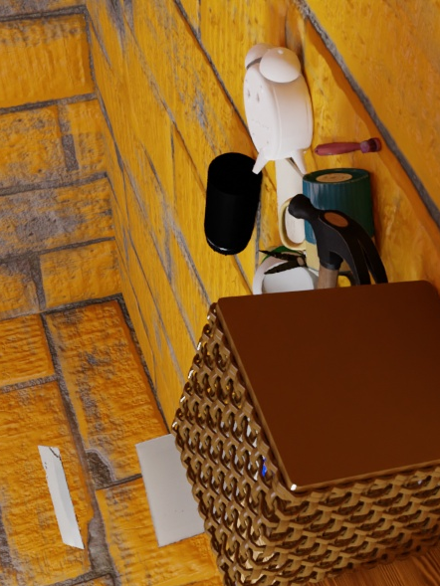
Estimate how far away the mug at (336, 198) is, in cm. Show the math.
Opposite edges: (316, 170), (316, 242)
Physical span across the view ≈ 8.4 cm
Span in the image = 242 - 170 = 72 px
Focal length ≈ 910 px
Depth = focal length * physical span / span in the image = 910 * 8.4 / 72 = 106.2 cm
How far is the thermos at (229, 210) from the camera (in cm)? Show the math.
Opposite edges: (237, 152), (227, 255)
Physical span across the view ≈ 17.4 cm
Span in the image = sqrt((237 - 227)^2 + (255 - 152)^2) = 103 px
Depth = focal length * physical span / span in the image = 910 * 17.4 / 103 = 153.7 cm
